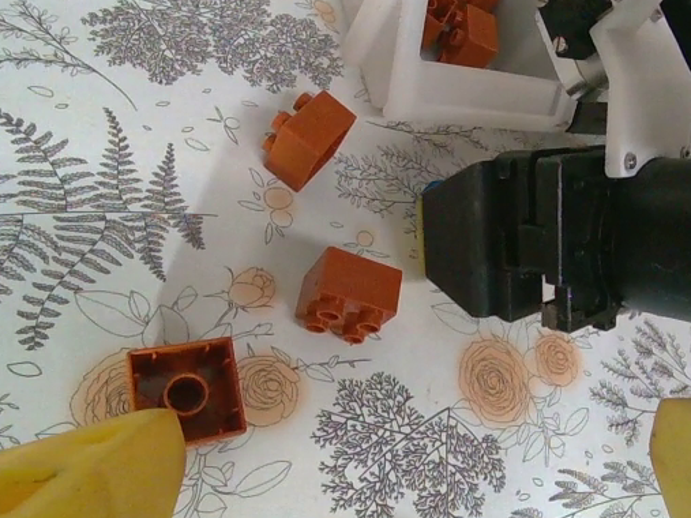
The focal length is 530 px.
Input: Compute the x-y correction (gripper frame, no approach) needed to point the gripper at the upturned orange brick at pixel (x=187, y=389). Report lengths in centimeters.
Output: 7.2 centimetres left / 4.5 centimetres down.
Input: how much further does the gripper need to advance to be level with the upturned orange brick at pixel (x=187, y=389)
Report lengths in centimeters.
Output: 6.0 centimetres.
